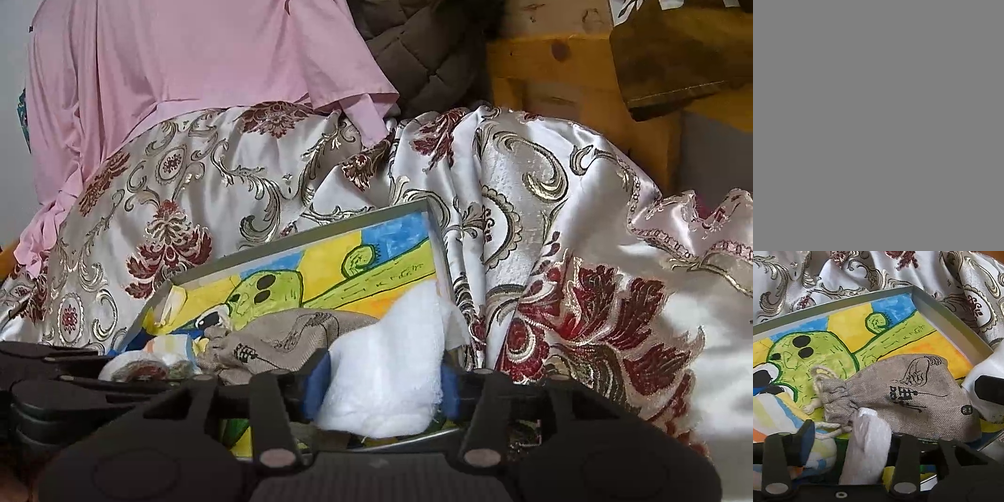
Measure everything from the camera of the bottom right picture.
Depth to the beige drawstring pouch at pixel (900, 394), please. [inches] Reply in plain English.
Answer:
From where the picture was taken, the beige drawstring pouch at pixel (900, 394) is about 6.8 in away.
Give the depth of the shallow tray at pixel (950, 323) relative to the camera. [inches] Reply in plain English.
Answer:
Along the camera's viewing axis, the shallow tray at pixel (950, 323) is 11.2 in out.
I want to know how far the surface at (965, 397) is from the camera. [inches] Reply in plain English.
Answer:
From the look of it, the surface at (965, 397) is 7.0 in from the camera.
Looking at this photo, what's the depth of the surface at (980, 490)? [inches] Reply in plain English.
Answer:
The estimated depth of the surface at (980, 490) from the camera is 2.3 in.
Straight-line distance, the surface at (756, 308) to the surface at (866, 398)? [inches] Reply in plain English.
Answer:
Taking depth into account, the surface at (756, 308) and the surface at (866, 398) are 9.8 in apart.
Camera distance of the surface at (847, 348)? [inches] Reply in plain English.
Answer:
The depth at the surface at (847, 348) is 11.1 in.
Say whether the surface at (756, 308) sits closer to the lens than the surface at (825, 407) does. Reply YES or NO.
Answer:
NO
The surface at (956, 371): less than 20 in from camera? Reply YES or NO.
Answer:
YES
